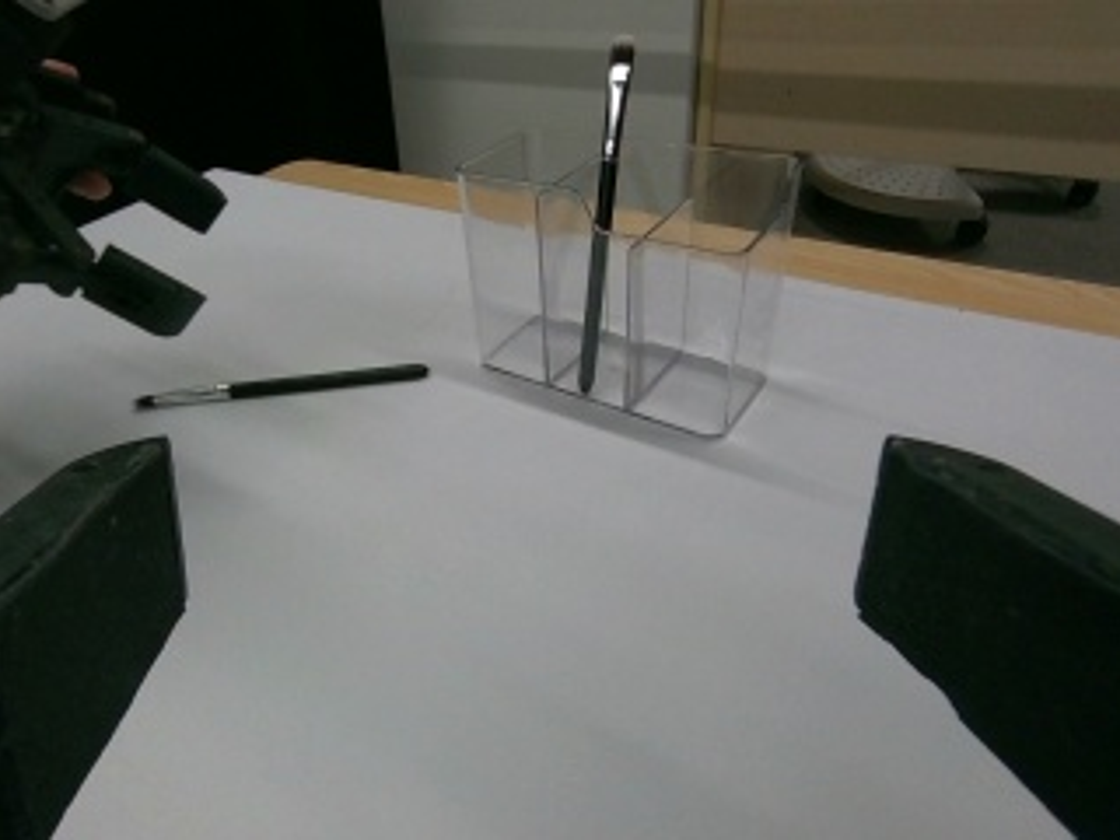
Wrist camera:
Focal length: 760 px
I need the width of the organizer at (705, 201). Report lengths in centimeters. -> 13.0 centimeters
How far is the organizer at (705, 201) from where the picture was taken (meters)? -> 0.322 meters
